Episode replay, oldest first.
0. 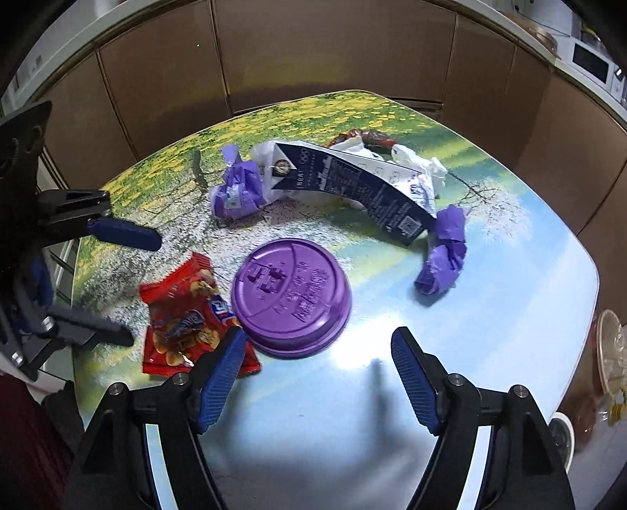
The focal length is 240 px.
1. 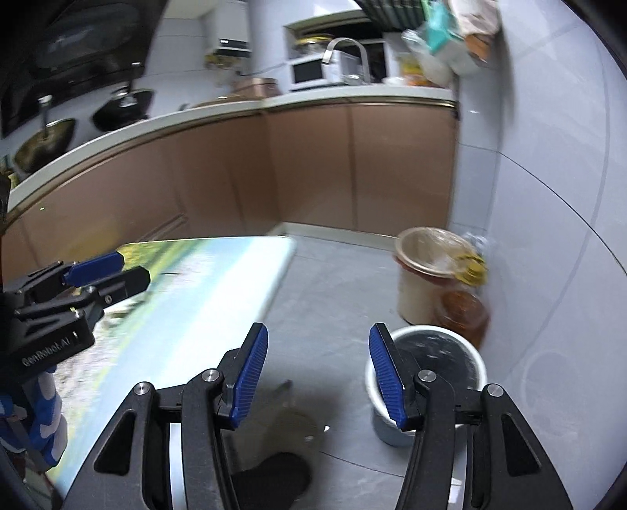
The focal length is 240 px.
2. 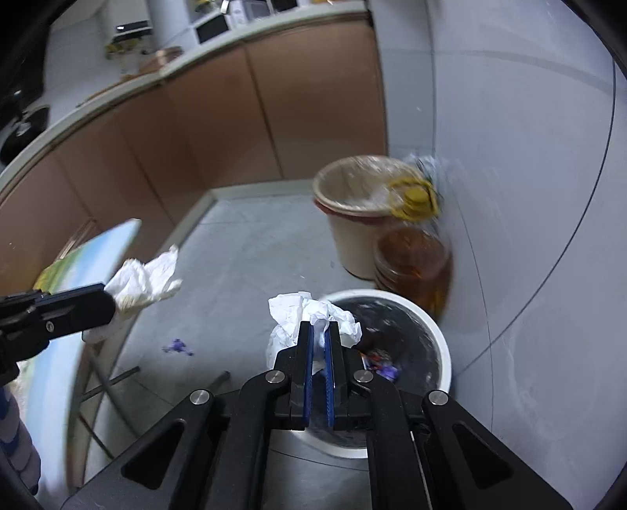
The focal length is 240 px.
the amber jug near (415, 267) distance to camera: 17 inches.
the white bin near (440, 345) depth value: 11 inches.
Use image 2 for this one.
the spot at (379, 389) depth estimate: 3 inches.
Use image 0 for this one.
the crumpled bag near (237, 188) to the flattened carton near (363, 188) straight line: 4 inches.
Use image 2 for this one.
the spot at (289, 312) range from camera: 6 inches.
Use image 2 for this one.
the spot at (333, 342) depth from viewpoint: 4 inches.
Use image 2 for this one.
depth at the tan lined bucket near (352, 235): 23 inches.
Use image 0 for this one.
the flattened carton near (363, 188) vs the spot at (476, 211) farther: The spot at (476, 211).
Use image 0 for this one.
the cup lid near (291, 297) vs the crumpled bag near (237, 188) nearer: The cup lid.
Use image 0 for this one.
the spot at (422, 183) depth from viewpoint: 7 inches.
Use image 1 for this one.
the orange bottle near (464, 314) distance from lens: 22 inches.
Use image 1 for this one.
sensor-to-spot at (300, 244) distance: 54 inches.
